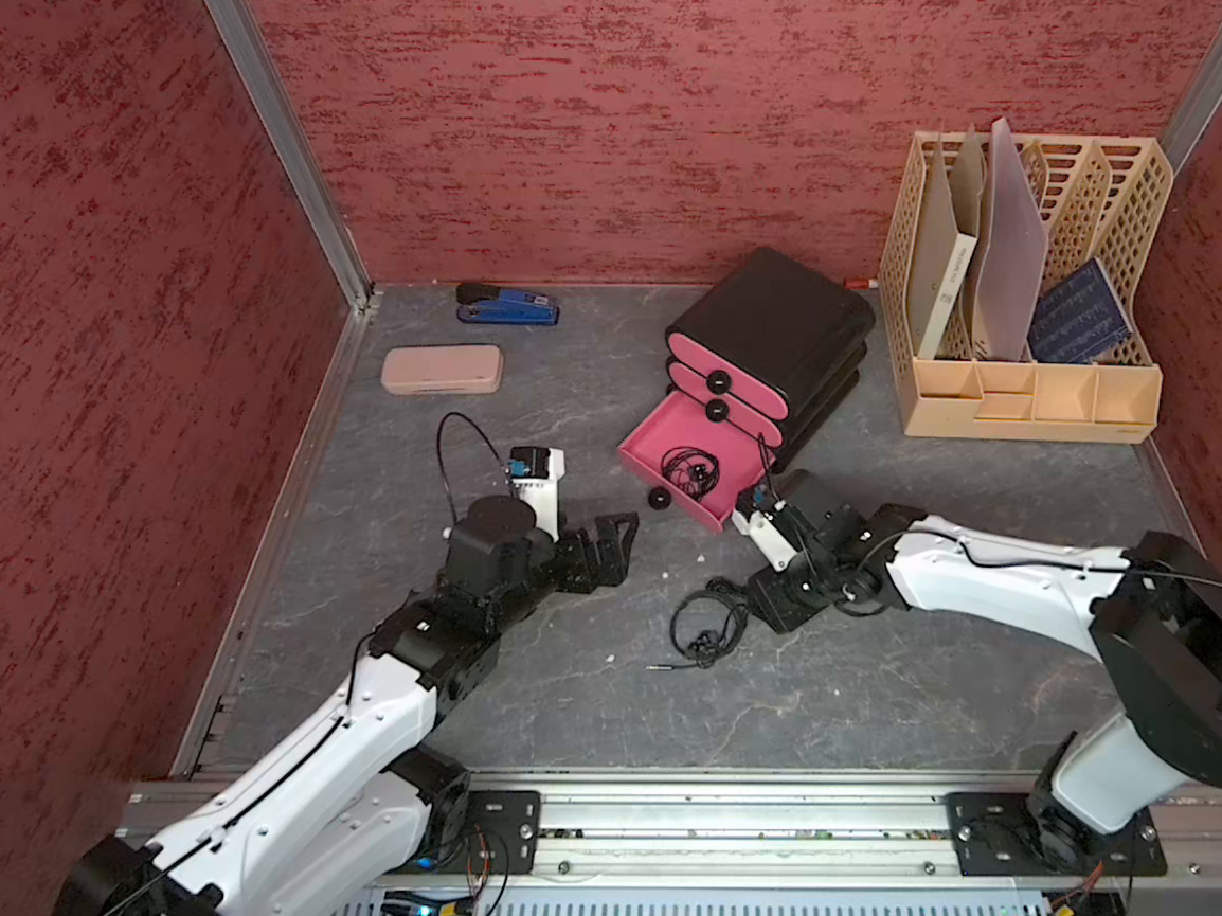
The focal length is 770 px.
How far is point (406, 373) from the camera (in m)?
1.099
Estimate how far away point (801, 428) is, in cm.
96.6
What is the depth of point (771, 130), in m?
1.044
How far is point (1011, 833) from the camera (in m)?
0.750
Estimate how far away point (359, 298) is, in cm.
125.8
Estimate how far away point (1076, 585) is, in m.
0.502
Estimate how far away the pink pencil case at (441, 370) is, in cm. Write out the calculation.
Endpoints: (381, 370), (501, 370)
Actual size ≈ 17.3 cm
Apparent size = 501 − 381 = 120 px
Depth = focal length × actual size / apparent size = 770 × 17.3 / 120 = 111.0 cm
